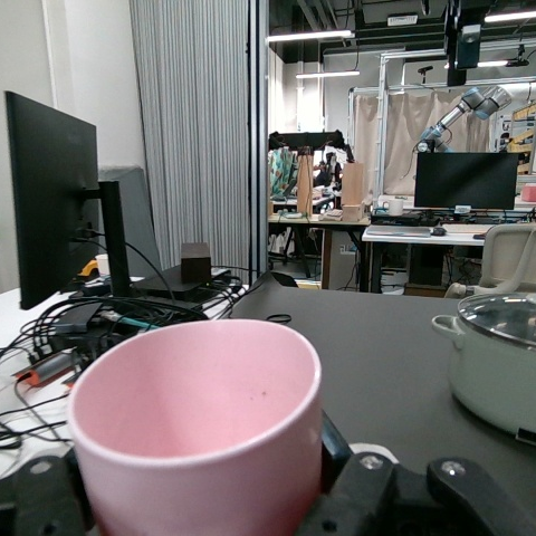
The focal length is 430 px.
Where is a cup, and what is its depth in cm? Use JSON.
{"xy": [194, 418], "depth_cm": 14.4}
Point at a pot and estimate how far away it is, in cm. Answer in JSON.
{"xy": [525, 365], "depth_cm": 52.1}
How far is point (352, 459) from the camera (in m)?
0.12
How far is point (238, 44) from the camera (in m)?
2.27
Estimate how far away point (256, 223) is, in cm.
125.9
